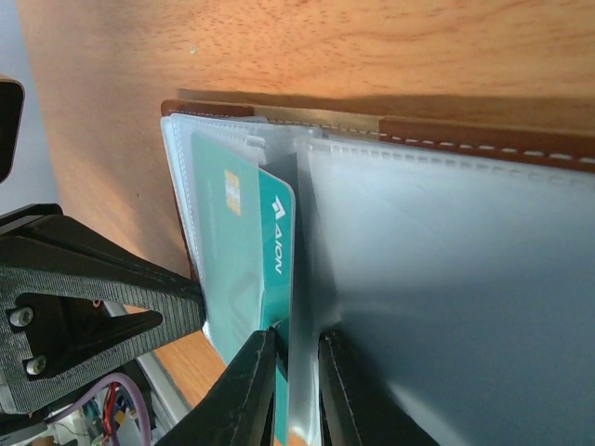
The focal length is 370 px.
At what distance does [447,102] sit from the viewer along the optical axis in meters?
0.060

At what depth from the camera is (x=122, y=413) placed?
34.4cm

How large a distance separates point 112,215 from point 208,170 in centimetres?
20.0

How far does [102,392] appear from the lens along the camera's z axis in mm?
350

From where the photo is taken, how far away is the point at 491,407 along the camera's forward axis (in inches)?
2.58

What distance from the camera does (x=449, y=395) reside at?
7.2cm

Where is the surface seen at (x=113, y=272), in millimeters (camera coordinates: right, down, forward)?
(-68, 20, 136)

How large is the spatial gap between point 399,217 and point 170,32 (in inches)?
4.47

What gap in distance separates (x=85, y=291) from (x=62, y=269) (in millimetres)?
11

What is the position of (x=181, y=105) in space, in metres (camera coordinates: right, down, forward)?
(-0.043, -0.044, 0.138)

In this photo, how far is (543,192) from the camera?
0.051 meters

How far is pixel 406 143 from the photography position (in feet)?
0.223

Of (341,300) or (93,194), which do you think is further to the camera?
(93,194)

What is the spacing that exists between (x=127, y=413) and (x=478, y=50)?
0.402 metres

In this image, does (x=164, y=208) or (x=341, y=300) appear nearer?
(x=341, y=300)

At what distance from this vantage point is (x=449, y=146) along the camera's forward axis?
6.2 cm

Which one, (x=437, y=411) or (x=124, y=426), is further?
(x=124, y=426)
